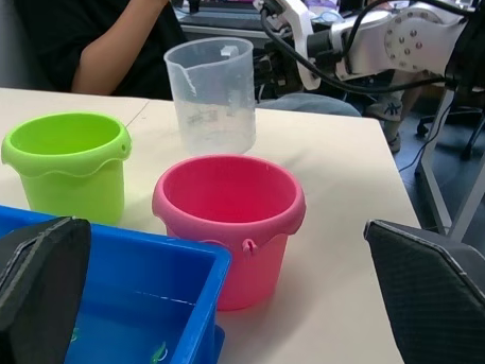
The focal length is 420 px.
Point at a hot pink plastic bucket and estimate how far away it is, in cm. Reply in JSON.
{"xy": [211, 209], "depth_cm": 38.3}
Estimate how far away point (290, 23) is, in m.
0.44
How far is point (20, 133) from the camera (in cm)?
39.6
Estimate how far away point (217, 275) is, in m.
0.26
